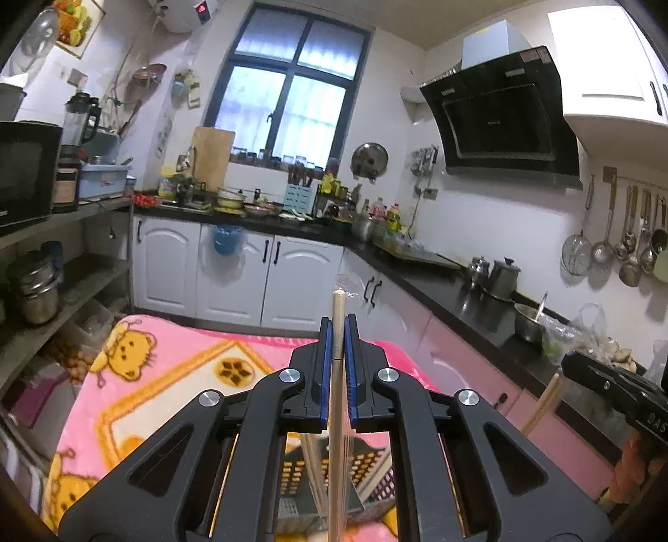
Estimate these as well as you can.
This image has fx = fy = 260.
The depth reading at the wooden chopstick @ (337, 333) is 0.11 metres.
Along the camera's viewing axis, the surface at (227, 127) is 1.68 metres out.
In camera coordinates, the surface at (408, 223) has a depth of 1.78 metres.
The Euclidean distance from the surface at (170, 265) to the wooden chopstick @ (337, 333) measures 1.45 metres.
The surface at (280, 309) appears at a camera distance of 1.52 metres.
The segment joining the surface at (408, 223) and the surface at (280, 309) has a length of 1.05 metres.
